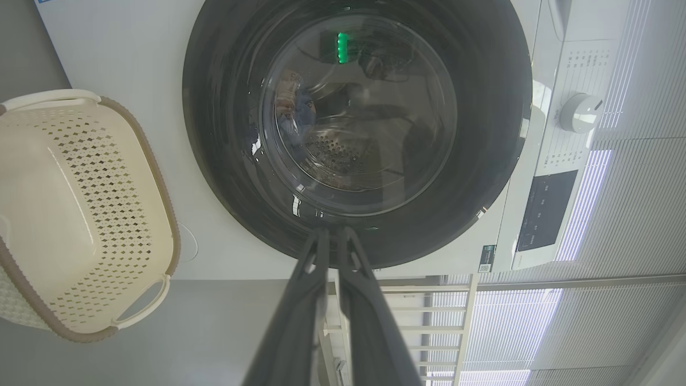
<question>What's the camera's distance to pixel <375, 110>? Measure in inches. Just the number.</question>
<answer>17.1</answer>
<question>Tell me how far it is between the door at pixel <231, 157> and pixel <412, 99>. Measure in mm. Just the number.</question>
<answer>287</answer>
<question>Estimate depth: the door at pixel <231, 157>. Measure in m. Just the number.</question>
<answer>0.429</answer>
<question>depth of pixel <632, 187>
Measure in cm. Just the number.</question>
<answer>59.5</answer>
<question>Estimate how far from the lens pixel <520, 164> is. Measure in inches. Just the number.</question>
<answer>17.1</answer>
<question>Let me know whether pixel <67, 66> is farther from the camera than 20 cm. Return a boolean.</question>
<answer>true</answer>
